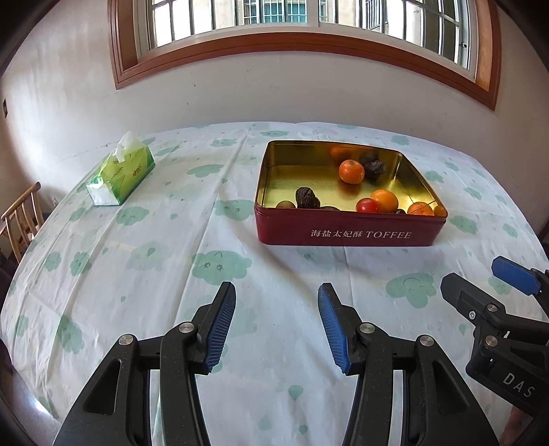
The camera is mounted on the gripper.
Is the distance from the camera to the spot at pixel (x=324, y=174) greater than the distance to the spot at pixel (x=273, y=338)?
Yes
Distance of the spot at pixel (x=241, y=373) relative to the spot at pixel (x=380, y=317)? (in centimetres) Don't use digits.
Fourteen centimetres
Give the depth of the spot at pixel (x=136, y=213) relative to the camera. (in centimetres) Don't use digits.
Twenty-nine centimetres
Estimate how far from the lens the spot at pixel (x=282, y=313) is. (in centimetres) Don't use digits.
Eighteen centimetres
